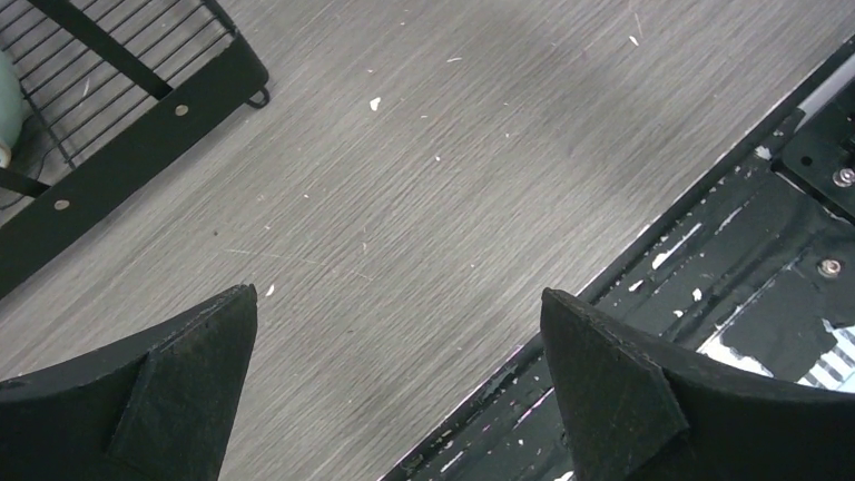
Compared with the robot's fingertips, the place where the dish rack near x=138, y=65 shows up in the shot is higher.
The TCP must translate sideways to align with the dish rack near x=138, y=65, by 146 mm to the left.
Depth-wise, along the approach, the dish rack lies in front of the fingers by 164 mm.
